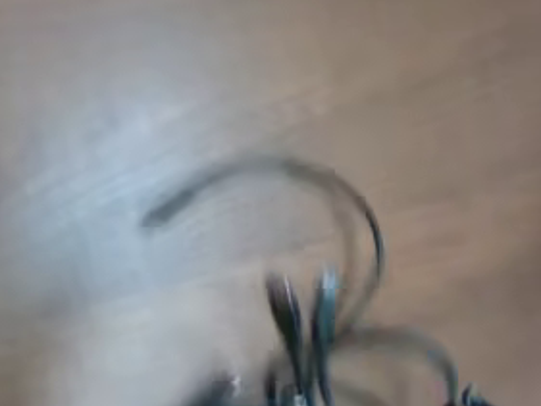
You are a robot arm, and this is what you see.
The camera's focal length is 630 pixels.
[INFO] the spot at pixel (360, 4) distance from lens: 19.5 inches
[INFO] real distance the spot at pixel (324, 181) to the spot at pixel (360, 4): 5.5 inches
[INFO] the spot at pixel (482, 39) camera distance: 20.9 inches
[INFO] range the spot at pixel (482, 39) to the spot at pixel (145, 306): 13.3 inches
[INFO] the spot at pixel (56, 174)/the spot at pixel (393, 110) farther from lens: The spot at pixel (393, 110)
